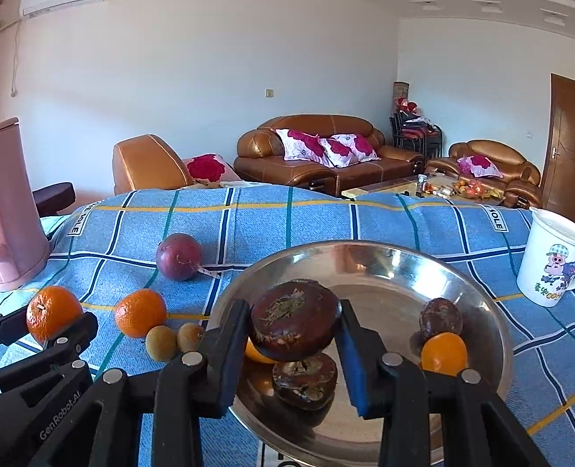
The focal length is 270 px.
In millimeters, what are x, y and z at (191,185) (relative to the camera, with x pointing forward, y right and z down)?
(1173, -438, -219)

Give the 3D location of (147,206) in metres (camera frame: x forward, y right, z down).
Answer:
(0.338, -0.193, -0.037)

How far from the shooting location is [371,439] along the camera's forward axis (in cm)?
12.8

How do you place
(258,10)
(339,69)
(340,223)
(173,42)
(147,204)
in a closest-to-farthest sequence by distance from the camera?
(340,223) → (147,204) → (173,42) → (258,10) → (339,69)

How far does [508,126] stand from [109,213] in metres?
4.288

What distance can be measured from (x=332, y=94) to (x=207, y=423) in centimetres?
354.2

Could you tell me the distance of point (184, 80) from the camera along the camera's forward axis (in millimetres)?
2044

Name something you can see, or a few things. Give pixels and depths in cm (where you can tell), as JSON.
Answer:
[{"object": "passion fruit", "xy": [178, 256], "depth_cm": 26.3}, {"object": "dark fruit", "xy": [441, 316], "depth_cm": 19.3}, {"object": "desk", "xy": [331, 220], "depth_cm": 31.7}, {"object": "metal bowl", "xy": [481, 321], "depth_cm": 18.0}, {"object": "loose tangerine", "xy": [140, 313], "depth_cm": 19.1}, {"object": "mug", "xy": [552, 260]}]

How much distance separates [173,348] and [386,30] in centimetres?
485.4

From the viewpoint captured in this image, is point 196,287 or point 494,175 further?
point 494,175

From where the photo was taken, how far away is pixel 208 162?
189.0cm

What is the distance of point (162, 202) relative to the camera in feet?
1.127

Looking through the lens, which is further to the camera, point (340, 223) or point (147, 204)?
point (147, 204)

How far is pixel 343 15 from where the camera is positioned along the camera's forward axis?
8.969ft

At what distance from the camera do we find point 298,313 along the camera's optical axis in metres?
0.100

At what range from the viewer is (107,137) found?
1.815 meters

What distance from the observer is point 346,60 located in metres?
3.040

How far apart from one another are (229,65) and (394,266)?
266.0 cm
